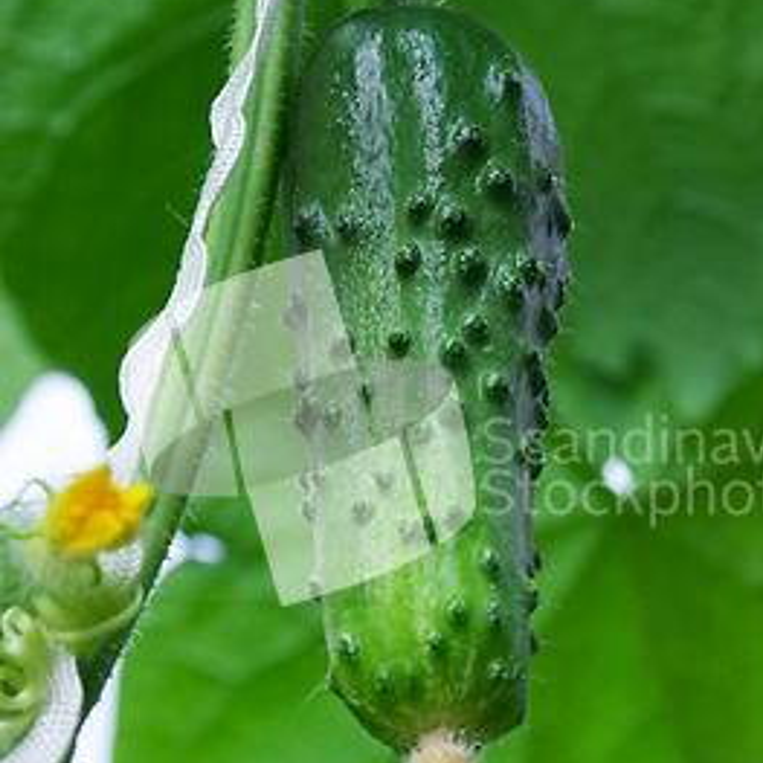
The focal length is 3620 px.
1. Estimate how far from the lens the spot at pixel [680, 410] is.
67.6 cm
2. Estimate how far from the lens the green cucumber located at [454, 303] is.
45.2 cm
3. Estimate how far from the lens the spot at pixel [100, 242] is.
65.6 cm
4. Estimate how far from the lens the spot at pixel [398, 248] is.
45.4 cm
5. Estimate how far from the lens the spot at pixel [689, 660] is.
69.0 cm
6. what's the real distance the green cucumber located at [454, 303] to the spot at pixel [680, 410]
22.8 cm
